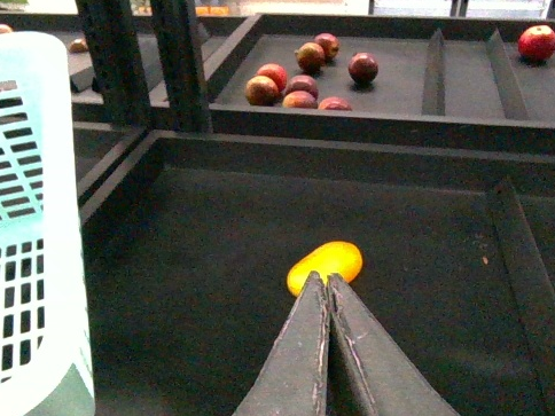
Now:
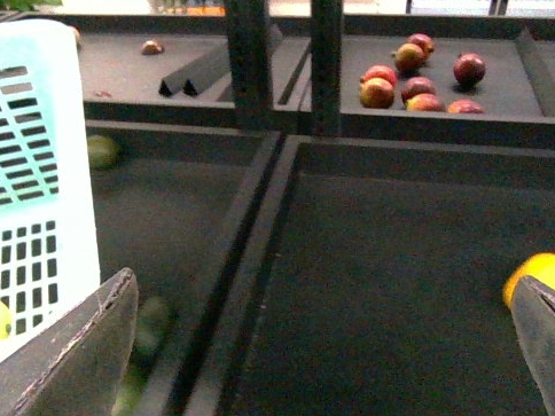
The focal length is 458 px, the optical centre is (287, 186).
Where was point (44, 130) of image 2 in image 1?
[34, 145]
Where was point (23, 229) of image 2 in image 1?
[13, 247]
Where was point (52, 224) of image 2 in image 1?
[41, 242]
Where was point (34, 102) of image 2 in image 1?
[25, 117]
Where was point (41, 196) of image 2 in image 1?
[32, 213]
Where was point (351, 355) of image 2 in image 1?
hidden
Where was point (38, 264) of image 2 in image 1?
[27, 285]
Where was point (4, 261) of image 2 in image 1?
out of view
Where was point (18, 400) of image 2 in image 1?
on the gripper
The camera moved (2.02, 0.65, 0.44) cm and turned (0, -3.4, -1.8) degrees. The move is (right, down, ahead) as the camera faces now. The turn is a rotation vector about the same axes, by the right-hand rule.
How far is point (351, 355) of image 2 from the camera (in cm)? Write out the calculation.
Match in image 1: hidden, so can't triangulate
Depth: about 55.6 cm
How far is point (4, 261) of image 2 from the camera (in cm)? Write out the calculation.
Match in image 1: out of view, so can't triangulate
Depth: about 44.0 cm
